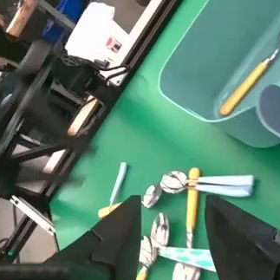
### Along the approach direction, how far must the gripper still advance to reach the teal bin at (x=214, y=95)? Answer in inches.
approximately 14.5 in

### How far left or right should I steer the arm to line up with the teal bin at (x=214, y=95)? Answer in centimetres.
10.0 cm right

